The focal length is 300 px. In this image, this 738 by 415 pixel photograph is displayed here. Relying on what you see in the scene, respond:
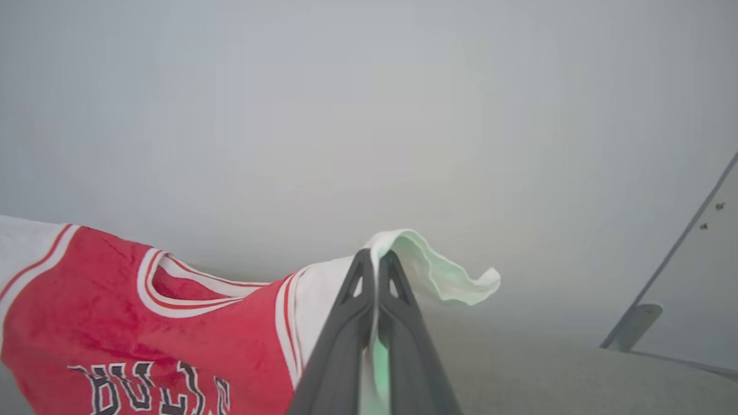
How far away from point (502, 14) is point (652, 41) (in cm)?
14.7

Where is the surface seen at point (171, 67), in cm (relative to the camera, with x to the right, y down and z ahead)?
(-27.2, -19.3, 41.0)

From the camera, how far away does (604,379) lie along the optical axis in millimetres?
342

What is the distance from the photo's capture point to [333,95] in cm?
38.6

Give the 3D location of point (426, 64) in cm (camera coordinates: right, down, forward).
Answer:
(6.6, -16.2, 34.0)

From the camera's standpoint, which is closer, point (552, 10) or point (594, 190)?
point (552, 10)

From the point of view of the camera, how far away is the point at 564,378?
1.136 ft

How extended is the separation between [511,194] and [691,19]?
0.25 m

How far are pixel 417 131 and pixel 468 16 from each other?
138mm

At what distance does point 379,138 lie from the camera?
408mm

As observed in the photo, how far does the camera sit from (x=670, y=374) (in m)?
0.34

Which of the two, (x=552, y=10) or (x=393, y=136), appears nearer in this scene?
(x=552, y=10)

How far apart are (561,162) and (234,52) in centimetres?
43.5

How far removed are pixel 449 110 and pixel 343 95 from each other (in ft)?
0.44

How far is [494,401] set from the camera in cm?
32.8

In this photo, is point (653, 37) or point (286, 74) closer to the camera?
point (653, 37)

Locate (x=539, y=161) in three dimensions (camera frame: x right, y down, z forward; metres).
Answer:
(0.217, -0.058, 0.381)

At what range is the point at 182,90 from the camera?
42.4cm

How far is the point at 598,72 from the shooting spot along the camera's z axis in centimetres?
30.7

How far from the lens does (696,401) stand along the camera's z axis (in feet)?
1.04

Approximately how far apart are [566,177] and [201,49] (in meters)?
0.50
